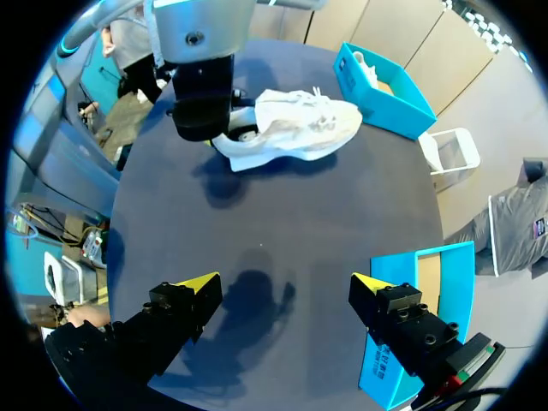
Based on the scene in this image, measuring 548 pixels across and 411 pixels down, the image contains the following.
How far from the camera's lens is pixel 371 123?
0.485 metres

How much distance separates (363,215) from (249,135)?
0.995 ft

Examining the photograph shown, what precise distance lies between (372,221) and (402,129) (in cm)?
37.0

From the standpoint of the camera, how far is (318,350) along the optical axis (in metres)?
0.297

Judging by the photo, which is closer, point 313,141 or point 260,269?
point 313,141

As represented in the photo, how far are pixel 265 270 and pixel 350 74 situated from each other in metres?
0.627

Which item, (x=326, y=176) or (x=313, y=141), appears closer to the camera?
(x=313, y=141)

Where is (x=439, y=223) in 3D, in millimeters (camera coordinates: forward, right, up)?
(442, 515, -41)

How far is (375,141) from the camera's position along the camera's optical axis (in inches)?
18.63

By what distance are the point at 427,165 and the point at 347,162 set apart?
37.8 centimetres

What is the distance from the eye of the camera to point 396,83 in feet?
1.820

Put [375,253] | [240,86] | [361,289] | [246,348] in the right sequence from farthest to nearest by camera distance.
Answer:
[240,86], [375,253], [246,348], [361,289]

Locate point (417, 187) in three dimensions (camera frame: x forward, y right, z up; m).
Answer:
(0.456, 0.413, 0.072)

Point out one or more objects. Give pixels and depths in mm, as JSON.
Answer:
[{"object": "dark worktop", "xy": [282, 223], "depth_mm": 363}, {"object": "white shoe", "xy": [295, 128], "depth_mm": 279}]

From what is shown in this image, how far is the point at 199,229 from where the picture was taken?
333 millimetres

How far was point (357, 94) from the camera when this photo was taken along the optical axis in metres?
0.420

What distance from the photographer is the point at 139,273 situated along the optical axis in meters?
0.281

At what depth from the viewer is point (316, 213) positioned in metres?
0.380
